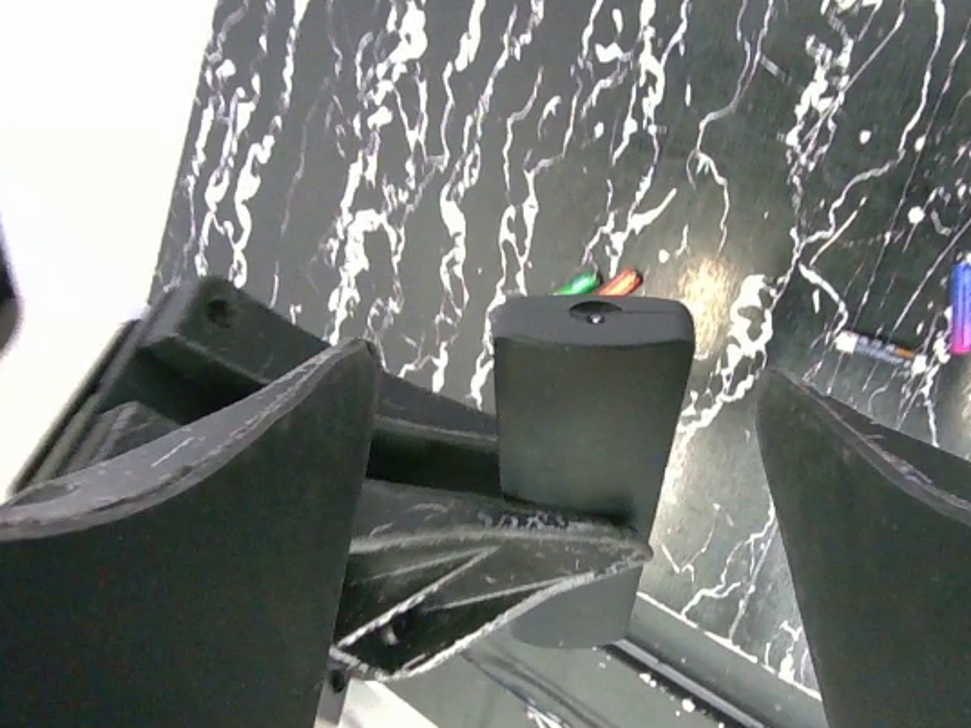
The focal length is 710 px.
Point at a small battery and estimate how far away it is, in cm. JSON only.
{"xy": [964, 285], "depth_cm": 33.9}
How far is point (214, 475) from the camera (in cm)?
8.7
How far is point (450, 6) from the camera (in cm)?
49.9
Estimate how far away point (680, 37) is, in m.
0.42
